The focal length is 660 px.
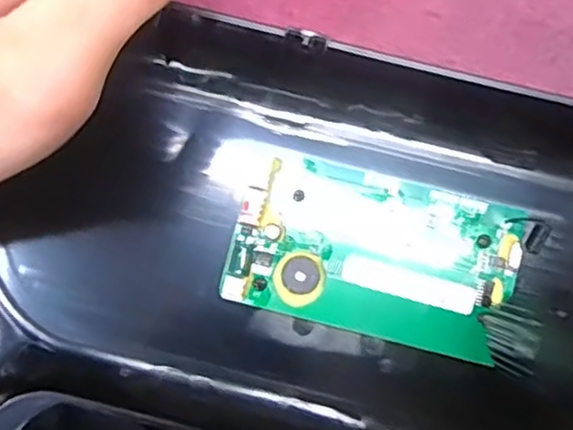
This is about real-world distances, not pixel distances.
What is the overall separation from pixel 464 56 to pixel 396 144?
4.8 cm

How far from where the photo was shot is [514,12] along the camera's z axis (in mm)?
276

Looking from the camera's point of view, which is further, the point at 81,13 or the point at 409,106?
the point at 409,106

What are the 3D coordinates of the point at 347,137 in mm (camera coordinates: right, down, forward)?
(24, -31, 261)

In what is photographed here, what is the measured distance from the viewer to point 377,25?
26.9cm

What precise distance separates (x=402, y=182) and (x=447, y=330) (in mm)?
57

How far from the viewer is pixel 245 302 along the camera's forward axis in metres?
0.249

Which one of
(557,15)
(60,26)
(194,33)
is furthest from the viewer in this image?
(557,15)

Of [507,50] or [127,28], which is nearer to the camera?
[127,28]

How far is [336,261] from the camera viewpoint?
0.833ft

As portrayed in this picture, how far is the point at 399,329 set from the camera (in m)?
0.250

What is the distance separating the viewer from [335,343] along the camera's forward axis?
0.256m

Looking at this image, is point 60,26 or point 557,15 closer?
point 60,26

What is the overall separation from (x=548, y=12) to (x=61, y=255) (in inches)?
8.67

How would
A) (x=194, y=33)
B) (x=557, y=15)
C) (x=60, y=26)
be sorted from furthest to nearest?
(x=557, y=15), (x=194, y=33), (x=60, y=26)

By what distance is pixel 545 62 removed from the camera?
0.274 metres

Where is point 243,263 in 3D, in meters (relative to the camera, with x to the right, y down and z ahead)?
(-0.016, 0.018, 0.246)

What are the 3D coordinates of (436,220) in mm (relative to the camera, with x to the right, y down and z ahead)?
(57, 2, 257)

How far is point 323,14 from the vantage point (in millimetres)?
269

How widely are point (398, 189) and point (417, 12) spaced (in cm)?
7.5

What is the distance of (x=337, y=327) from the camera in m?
0.253

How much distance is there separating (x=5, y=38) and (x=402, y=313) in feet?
0.565

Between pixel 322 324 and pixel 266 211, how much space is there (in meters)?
0.048
